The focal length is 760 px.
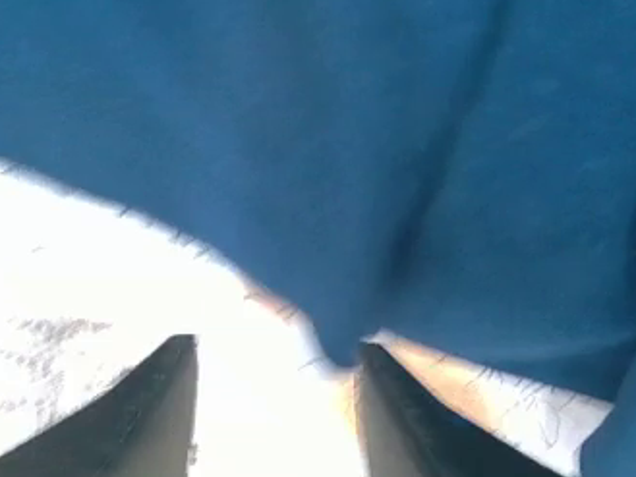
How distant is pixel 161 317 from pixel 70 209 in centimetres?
3.9

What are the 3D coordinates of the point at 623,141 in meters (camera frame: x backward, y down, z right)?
(-0.150, -0.019, 0.059)

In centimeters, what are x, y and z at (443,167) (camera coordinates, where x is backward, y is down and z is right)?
(-16.1, -1.5, 2.6)

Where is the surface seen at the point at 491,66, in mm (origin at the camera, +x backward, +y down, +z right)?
(-147, -33, 33)

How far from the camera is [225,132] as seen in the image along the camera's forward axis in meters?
0.167

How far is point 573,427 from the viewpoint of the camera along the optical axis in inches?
7.82

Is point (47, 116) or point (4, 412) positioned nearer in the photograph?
point (47, 116)

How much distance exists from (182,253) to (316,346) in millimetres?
42

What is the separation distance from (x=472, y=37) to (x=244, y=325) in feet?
0.324

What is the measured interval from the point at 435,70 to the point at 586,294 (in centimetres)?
6.0

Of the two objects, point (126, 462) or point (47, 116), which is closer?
point (126, 462)

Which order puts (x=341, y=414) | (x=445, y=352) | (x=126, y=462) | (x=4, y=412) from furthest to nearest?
(x=4, y=412) → (x=341, y=414) → (x=445, y=352) → (x=126, y=462)

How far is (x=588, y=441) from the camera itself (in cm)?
18.6

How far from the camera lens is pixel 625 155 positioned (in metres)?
0.152

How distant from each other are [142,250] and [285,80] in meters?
0.066

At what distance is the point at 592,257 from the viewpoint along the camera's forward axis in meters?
0.163

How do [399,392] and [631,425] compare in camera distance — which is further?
[631,425]

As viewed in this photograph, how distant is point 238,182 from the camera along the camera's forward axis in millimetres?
173

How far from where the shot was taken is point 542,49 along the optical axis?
0.142 meters

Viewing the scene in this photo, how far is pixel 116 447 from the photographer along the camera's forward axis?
0.287 ft

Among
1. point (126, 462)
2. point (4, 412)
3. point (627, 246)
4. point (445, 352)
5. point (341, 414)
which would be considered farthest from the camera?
point (4, 412)

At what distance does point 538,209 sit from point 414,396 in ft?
0.222

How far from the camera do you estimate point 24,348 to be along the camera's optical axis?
0.231m
